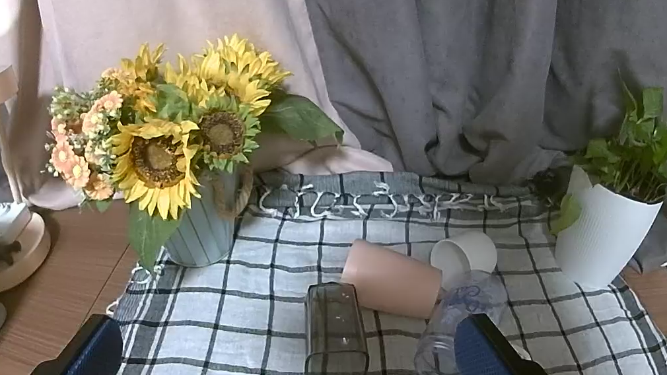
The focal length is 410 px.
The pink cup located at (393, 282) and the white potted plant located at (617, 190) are 31.0 centimetres apart.
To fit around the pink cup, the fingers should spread 6.6 centimetres.
